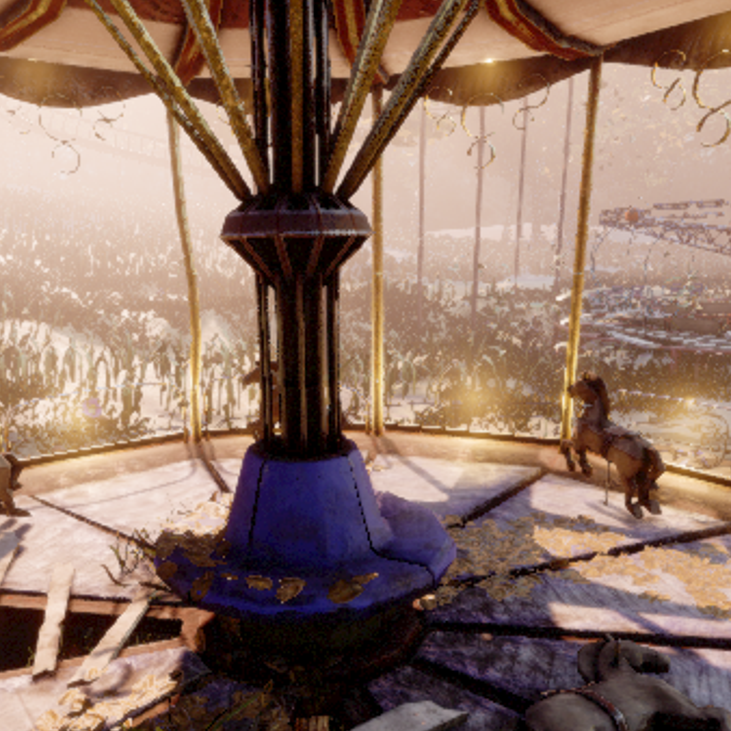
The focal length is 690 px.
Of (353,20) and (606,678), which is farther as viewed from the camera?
(353,20)

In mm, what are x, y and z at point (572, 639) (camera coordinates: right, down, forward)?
(1118, 1505, 3665)

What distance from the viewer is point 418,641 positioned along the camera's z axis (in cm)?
362

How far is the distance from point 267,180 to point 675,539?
3.77m

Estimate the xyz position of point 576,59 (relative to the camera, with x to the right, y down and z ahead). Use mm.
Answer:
(1769, -2537, 6433)

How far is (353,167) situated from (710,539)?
3646 mm

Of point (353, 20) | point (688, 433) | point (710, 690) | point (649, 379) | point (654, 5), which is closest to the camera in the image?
point (710, 690)

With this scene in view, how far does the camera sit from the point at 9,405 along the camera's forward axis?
459 inches

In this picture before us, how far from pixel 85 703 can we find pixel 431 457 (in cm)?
444

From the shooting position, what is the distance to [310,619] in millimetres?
2970

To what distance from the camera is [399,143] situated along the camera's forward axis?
3938cm

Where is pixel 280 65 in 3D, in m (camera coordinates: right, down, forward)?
(-0.39, -1.31, 3.29)

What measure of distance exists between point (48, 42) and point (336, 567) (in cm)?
425

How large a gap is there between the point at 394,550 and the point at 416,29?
3.76 metres

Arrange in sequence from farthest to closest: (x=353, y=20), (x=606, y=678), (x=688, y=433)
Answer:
1. (x=688, y=433)
2. (x=353, y=20)
3. (x=606, y=678)

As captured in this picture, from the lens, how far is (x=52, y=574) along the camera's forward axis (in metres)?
4.23

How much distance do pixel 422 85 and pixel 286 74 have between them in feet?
2.10

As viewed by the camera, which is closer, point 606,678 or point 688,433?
point 606,678

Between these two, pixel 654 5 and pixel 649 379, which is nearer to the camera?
pixel 654 5

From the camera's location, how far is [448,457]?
270 inches

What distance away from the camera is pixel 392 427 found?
7573mm

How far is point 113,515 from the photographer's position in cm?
535

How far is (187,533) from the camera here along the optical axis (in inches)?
145
